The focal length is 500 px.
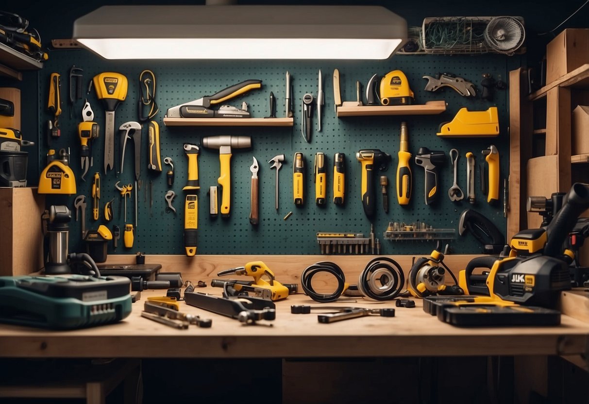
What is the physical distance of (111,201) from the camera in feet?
8.98

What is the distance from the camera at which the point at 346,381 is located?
2.25 meters

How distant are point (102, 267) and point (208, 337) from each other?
1.17 metres

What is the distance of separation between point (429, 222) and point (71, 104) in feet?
6.76

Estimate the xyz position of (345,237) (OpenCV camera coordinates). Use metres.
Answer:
(0.27, 0.19, 2.67)

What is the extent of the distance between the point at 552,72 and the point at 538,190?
59 centimetres

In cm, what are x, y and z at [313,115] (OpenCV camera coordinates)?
(11, -47, 275)

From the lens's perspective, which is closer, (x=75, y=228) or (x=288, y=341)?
(x=288, y=341)

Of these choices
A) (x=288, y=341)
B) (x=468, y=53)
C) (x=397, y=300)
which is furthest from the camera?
(x=468, y=53)

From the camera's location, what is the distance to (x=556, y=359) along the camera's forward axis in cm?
229

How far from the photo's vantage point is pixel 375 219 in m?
2.74

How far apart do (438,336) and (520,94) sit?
164 cm

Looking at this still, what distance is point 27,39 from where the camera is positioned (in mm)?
2479

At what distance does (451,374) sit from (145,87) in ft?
7.12

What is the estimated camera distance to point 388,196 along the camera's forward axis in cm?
273

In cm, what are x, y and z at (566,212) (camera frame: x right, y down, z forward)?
(104, 4, 191)

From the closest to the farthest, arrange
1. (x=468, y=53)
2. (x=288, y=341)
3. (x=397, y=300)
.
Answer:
(x=288, y=341)
(x=397, y=300)
(x=468, y=53)

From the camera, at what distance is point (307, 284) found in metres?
2.27

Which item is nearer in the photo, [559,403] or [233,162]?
[559,403]

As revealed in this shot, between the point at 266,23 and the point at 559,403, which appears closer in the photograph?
the point at 266,23

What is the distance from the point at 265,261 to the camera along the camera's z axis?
2686 millimetres

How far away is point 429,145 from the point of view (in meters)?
2.73

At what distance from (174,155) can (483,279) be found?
5.60 feet
